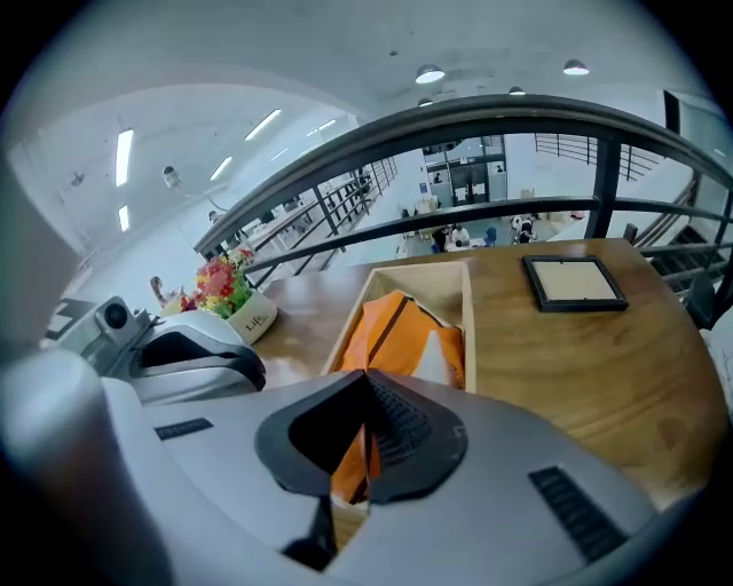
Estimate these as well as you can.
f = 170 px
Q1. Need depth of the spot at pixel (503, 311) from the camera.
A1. As far as I can tell, the spot at pixel (503, 311) is 193 millimetres from the camera.

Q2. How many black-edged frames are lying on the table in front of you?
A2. There is one black-edged frame lying on the table.

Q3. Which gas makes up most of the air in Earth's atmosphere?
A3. Nitrogen

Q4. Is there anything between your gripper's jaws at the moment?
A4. Some orange material shows in the gap between the jaws, but it's not clear whether they are gripping it or just above it.

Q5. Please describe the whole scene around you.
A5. You are at a wooden table beside a dark metal railing, with an open wooden box, a pot of colourful flowers and a flat black-edged frame on it. Beyond the railing is a bright, white-walled indoor space with people on the level below, and lamps hang from the ceiling.

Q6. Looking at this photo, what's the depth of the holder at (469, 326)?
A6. The holder at (469, 326) lies at roughly 121 millimetres from the camera.

